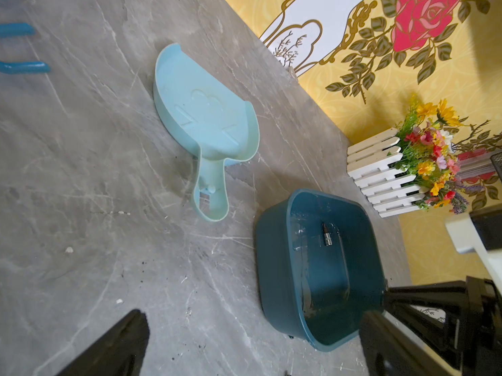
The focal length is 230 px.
Operator: Could you say whether the light blue dustpan @ [207, 118] or the dark teal storage box @ [321, 284] is closer to the end effector tips?
A: the light blue dustpan
B: the dark teal storage box
Robot: A: the light blue dustpan
